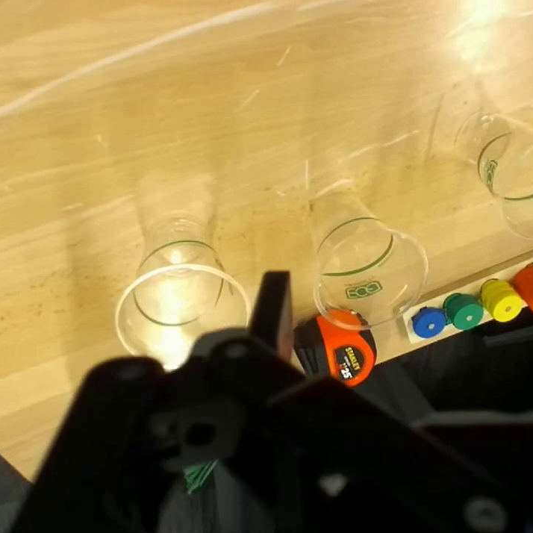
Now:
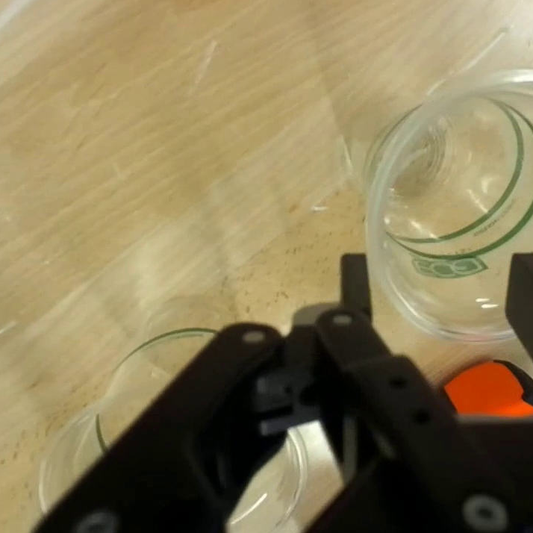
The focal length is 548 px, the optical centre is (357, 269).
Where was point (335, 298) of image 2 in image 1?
[273, 247]
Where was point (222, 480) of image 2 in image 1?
on the gripper
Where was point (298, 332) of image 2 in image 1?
on the gripper
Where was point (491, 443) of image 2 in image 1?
on the gripper
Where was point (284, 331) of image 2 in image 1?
[237, 257]
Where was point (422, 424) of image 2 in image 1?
on the gripper
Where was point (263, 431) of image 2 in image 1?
on the gripper
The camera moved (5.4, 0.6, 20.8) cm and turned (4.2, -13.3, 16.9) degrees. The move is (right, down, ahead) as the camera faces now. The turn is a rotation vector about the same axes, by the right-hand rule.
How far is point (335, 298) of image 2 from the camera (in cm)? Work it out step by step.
Match in image 1: (273, 247)
Lens distortion: small
Without the rotation = (273, 247) rotated by (-4.2, 13.3, -16.9) degrees = (402, 293)
Parallax in x = 402 - 335 = 67 px
Pixels from centre = 402 - 357 = 45 px
Depth = (focal length · move right - pixels from centre · move ahead) / parallax = (548 · 5.4 - 45 · 20.8) / 67 = (2959.2 - 936) / 67 = 2023.2 / 67 = 30.2 cm
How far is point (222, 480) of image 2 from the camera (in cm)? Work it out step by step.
Match in image 1: it moves with the camera, so can't triangulate
Depth by eye ≈ 9.2 cm
